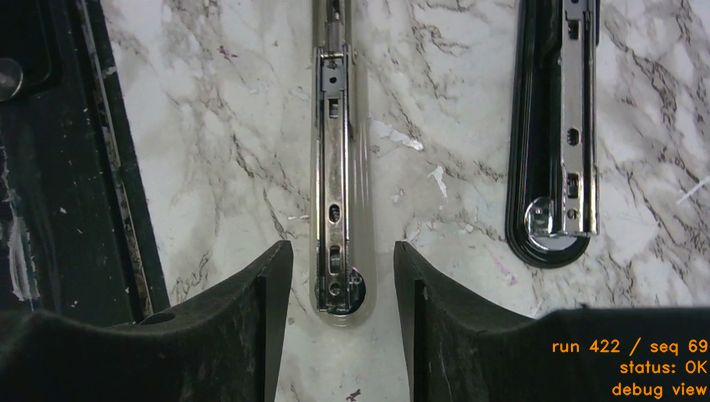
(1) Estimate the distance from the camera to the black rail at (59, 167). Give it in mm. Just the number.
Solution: 237
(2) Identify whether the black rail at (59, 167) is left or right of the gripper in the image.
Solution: left
